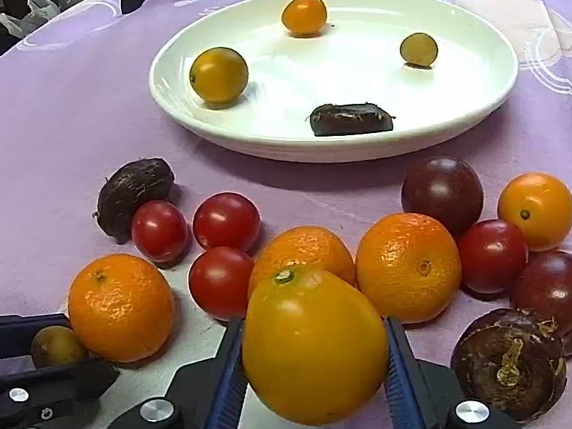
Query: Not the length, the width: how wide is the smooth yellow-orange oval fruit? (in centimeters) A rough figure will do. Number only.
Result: 4
